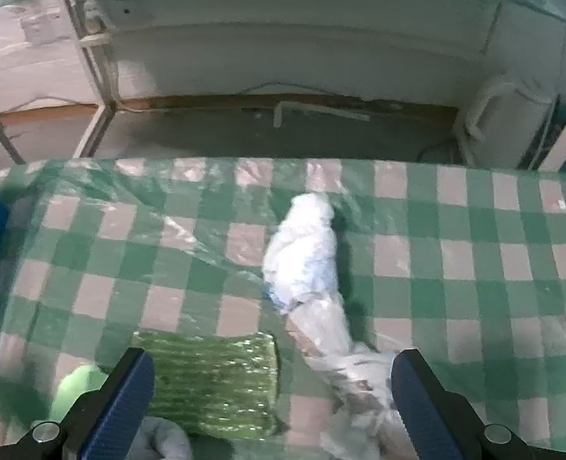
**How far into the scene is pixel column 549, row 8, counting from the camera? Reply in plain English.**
Pixel column 549, row 8 has a depth from the camera of 24.5 centimetres.

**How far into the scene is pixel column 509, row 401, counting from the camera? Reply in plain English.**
Pixel column 509, row 401 has a depth from the camera of 23.8 centimetres.

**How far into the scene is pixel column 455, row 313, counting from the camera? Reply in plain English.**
Pixel column 455, row 313 has a depth from the camera of 28.0 centimetres.

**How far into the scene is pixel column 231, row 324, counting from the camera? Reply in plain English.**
Pixel column 231, row 324 has a depth from the camera of 27.7 centimetres.

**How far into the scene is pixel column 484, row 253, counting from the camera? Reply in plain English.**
Pixel column 484, row 253 has a depth from the camera of 30.3 centimetres.

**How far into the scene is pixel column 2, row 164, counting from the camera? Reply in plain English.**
Pixel column 2, row 164 has a depth from the camera of 86.8 centimetres.

